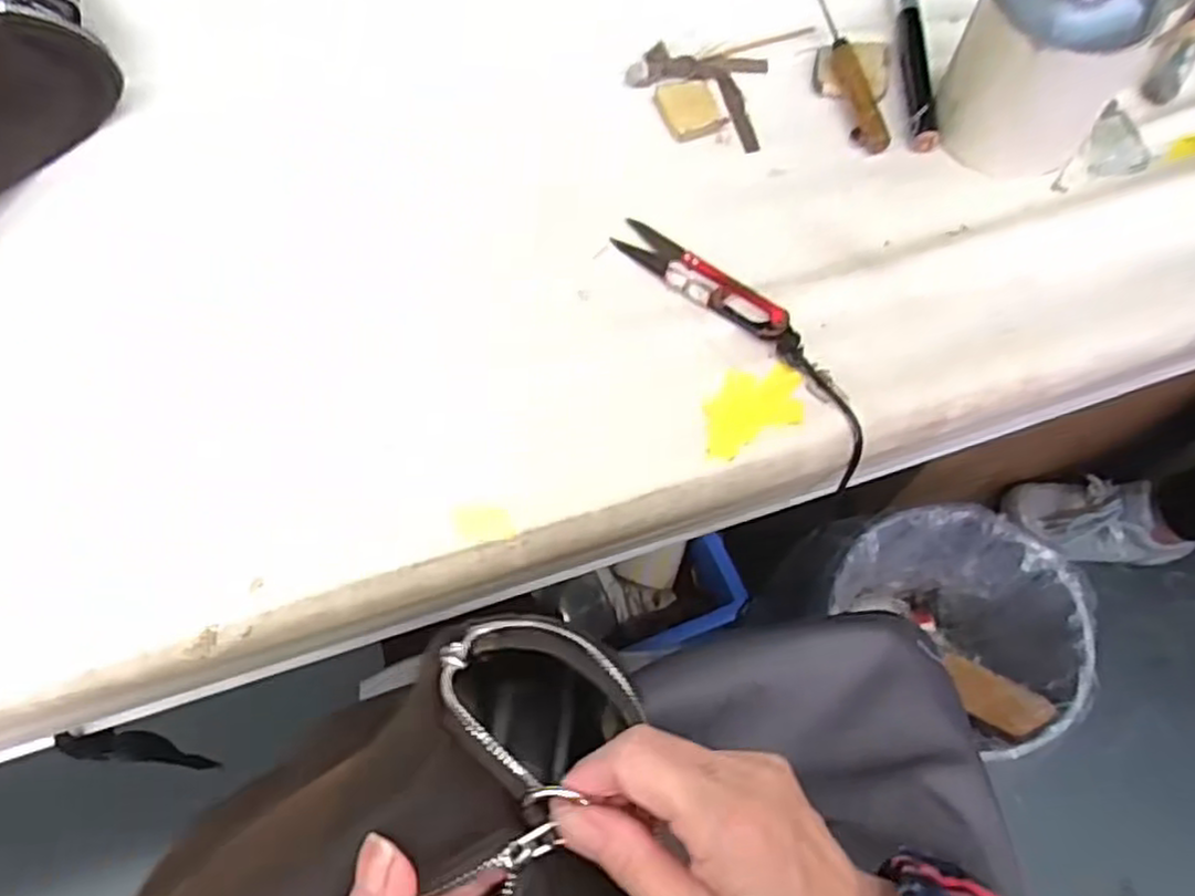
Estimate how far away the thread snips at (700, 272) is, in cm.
38.7
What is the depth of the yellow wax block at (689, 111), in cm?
43.1
